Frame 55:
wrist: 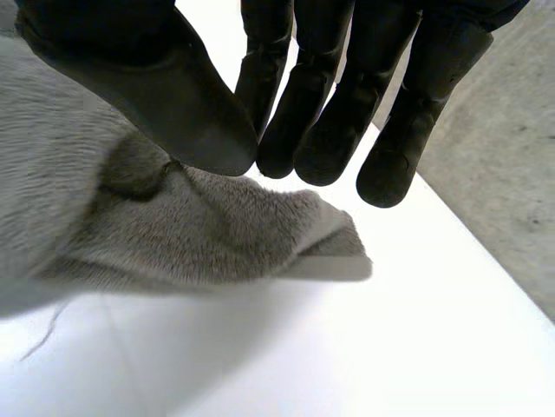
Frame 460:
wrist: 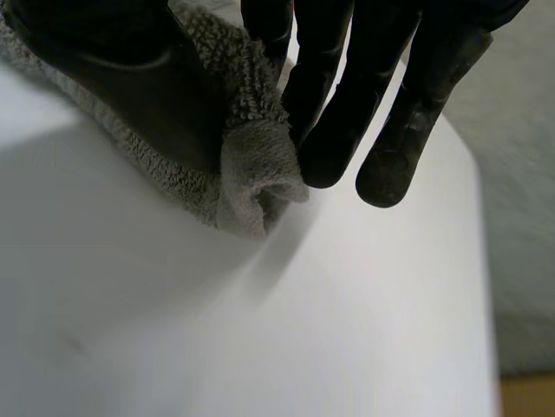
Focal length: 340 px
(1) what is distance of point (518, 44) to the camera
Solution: 526mm
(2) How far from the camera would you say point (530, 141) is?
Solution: 584mm
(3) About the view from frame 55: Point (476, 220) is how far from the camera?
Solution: 542mm
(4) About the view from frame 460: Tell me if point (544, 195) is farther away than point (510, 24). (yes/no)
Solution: yes
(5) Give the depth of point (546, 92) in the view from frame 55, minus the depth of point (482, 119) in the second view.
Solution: -135mm
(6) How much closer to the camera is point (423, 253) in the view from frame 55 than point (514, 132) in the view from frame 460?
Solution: 136mm
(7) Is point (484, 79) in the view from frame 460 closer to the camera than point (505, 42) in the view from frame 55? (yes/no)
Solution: no
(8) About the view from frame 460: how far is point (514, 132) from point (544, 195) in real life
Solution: 137mm
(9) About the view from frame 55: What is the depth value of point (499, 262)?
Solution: 526mm
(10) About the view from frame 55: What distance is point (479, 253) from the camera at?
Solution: 509mm
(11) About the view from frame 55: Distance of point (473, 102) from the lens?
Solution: 526mm
